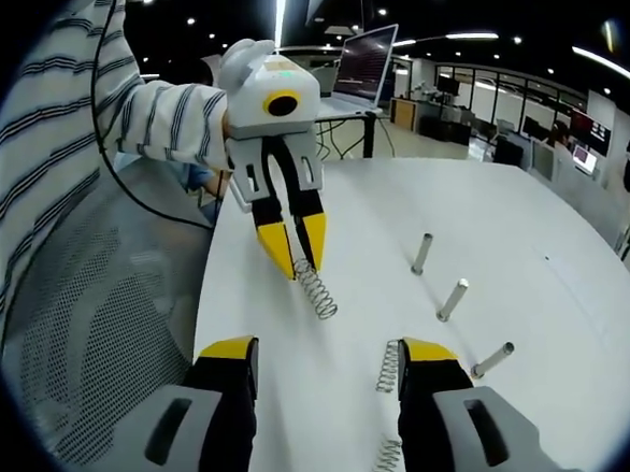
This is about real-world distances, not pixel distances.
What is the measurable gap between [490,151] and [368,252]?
206.21 inches

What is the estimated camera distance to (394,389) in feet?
0.525

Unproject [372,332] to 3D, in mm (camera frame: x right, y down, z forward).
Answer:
(58, 98, 211)

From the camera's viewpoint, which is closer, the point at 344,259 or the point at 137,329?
the point at 137,329

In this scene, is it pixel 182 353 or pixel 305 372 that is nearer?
pixel 305 372

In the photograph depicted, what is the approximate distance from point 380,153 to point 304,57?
4167 mm

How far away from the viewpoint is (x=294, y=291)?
0.258 metres

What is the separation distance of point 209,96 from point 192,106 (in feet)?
0.074

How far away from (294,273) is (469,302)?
0.218 m

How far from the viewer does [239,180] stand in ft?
0.578

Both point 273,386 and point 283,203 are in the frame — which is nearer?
point 273,386

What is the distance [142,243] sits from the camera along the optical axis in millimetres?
229

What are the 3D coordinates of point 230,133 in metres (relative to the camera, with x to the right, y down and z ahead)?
(-0.072, -0.087, 0.170)

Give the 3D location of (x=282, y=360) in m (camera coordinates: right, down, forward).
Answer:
(-0.032, 0.118, 0.191)

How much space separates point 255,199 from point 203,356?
0.413 feet

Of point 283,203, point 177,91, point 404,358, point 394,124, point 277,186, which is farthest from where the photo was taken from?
point 394,124

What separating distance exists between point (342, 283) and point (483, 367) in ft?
0.616

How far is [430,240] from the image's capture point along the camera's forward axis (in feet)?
0.778

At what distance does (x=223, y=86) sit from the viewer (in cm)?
14.0

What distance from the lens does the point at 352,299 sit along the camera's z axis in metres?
0.246

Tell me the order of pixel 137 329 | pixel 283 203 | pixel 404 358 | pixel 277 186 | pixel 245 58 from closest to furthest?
pixel 404 358 < pixel 245 58 < pixel 137 329 < pixel 283 203 < pixel 277 186

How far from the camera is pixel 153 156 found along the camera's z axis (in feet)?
0.789

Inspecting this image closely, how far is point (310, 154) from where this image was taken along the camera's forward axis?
19.8 centimetres
